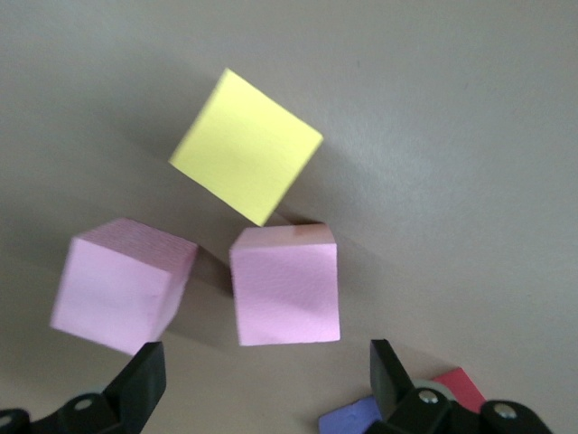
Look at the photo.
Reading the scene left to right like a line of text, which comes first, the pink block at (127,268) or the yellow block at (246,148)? The pink block
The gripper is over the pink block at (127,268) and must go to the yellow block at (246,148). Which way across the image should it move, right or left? Right
